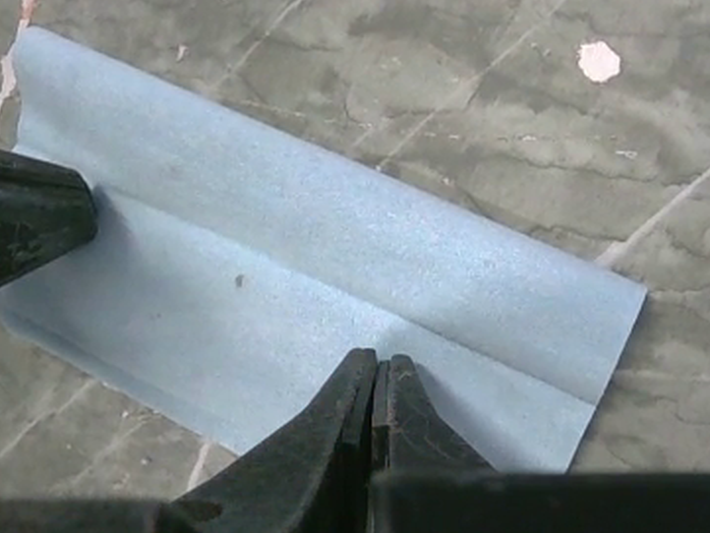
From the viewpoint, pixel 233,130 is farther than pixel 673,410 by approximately 2.3cm.
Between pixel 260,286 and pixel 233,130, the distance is 3.2cm.
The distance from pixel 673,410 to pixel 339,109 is 8.5cm.
